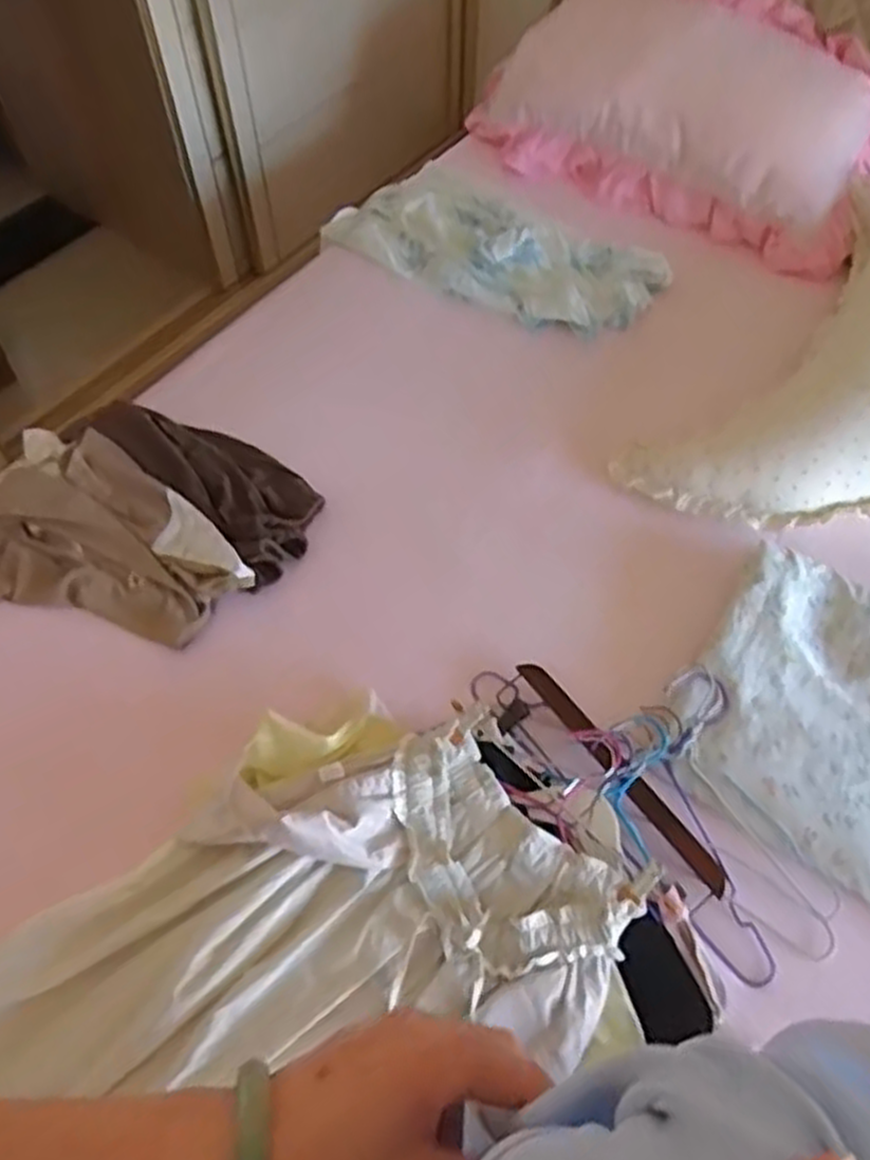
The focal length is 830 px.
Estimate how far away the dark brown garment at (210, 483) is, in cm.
109.5
